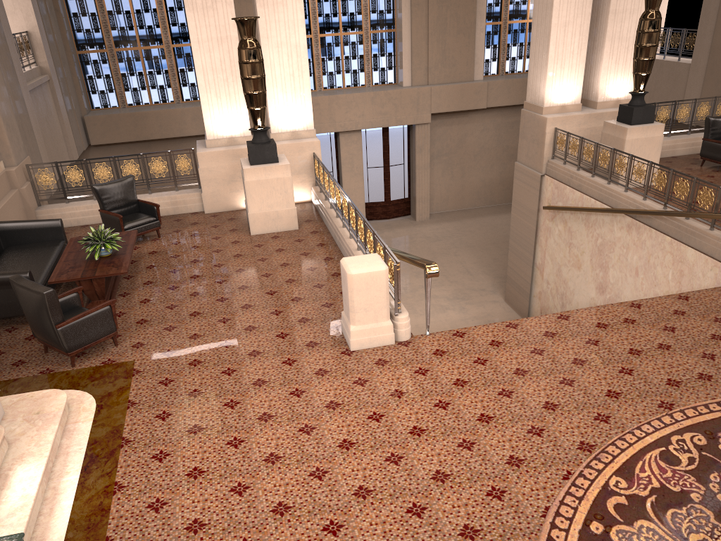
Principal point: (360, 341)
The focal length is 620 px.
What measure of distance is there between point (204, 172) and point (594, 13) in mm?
7209

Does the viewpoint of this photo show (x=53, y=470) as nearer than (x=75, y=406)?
Yes

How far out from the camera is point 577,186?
10157mm

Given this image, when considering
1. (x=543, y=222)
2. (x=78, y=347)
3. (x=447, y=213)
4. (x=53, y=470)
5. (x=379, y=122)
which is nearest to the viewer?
(x=53, y=470)

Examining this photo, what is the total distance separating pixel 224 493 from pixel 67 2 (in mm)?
14889

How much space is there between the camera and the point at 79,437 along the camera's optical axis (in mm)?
4997

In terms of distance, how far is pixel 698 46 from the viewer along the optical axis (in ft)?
44.5

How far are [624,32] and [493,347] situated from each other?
303 inches

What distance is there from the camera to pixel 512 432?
15.7 ft

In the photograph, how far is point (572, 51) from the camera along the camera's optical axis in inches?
412

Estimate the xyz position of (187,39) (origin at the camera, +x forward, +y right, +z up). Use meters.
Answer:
(15.50, -4.32, 7.56)

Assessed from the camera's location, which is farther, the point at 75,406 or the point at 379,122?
the point at 379,122

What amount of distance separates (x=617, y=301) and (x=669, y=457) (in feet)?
18.1

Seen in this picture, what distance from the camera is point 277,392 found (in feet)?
17.8

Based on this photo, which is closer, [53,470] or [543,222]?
[53,470]

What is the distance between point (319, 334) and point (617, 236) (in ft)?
17.6

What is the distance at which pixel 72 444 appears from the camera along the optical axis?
16.2 ft

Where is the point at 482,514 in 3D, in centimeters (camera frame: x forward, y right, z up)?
(406, 80, -113)

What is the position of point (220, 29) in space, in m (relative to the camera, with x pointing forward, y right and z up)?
(9.12, -2.06, 4.58)

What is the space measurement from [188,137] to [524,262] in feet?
31.3

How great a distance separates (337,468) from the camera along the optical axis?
4.53 m

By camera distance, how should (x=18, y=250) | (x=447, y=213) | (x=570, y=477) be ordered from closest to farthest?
(x=570, y=477) → (x=18, y=250) → (x=447, y=213)

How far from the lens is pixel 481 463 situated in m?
4.50
